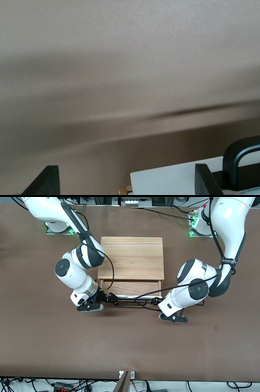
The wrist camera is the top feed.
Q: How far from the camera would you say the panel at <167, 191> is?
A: The panel at <167, 191> lies at roughly 23.9cm from the camera.
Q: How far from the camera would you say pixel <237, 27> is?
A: Pixel <237, 27> lies at roughly 30.3cm from the camera.
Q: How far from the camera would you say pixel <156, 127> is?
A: Pixel <156, 127> lies at roughly 32.9cm from the camera.
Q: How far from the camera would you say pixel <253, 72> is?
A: Pixel <253, 72> lies at roughly 32.6cm from the camera.
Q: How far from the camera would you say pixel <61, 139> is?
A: Pixel <61, 139> lies at roughly 31.4cm from the camera.
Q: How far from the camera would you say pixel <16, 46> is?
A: Pixel <16, 46> lies at roughly 27.2cm from the camera.
